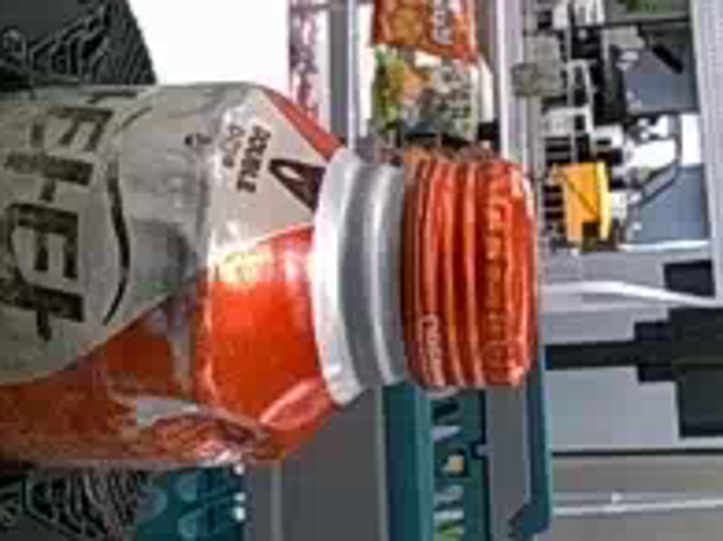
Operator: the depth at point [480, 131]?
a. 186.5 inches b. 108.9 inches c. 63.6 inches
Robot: c
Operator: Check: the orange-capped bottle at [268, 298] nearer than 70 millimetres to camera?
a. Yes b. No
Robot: b
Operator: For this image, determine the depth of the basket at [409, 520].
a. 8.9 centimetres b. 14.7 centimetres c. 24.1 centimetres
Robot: c
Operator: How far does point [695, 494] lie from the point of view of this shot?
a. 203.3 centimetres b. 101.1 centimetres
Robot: a
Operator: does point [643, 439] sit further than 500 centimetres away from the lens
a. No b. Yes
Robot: a
